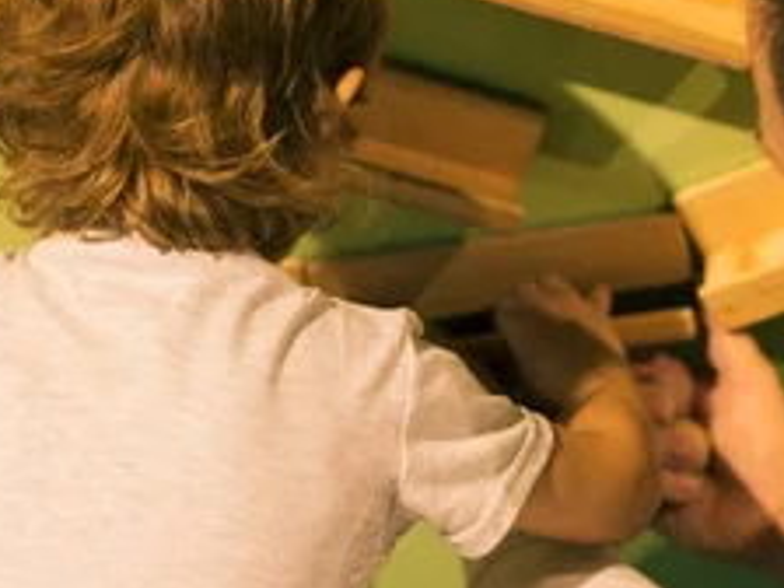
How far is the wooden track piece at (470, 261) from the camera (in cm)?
128.9
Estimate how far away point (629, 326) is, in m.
1.271
